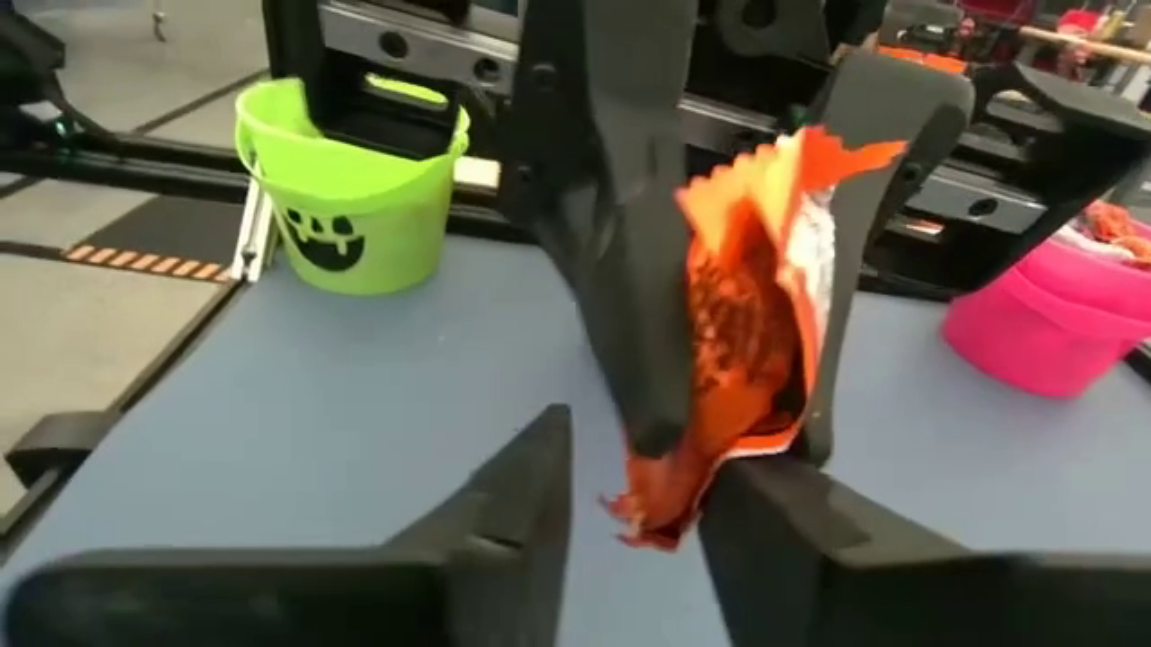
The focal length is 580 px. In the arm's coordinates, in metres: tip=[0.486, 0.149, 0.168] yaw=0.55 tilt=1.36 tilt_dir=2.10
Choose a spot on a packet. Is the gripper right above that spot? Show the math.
Packet: at (761, 252)
Going straight down, the gripper lands at: (634, 424)
Offset right in the picture ≈ 0.014 m
Offset up in the picture ≈ -0.003 m
Picture right, in the arm's axes = (cos(yaw), sin(yaw)) = (cos(0.55), sin(0.55)) = (0.853, 0.523)
Picture up, in the arm's axes = (-sin(yaw), cos(yaw)) = (-0.523, 0.853)
Move = offset right × picture right + offset up × picture up = 0.014 × (0.853, 0.523) + (-0.003) × (-0.523, 0.853) = (0.014, 0.005) m
Goal = tip + move = (0.486, 0.149) + (0.014, 0.005) = (0.500, 0.154) m
Distance to move = √(0.014² + 0.005²) = 0.015 m
Lined up (within 0.02 m)? 0.015 < 0.02, so yes
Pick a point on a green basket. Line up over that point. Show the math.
Green basket: at (362, 200)
Going straight down, the gripper lands at: (634, 424)
Offset right in the picture ≈ -0.137 m
Offset up in the picture ≈ 0.260 m
Picture right, in the arm's axes = (cos(yaw), sin(yaw)) = (cos(0.55), sin(0.55)) = (0.853, 0.523)
Picture up, in the arm's axes = (-sin(yaw), cos(yaw)) = (-0.523, 0.853)
Move = offset right × picture right + offset up × picture up = -0.137 × (0.853, 0.523) + 0.260 × (-0.523, 0.853) = (-0.253, 0.150) m
Goal = tip + move = (0.486, 0.149) + (-0.253, 0.150) = (0.233, 0.299) m
Distance to move = √((-0.253)² + 0.150²) = 0.294 m
Lined up already (within 0.02 m)? 0.294 ≥ 0.02, so no
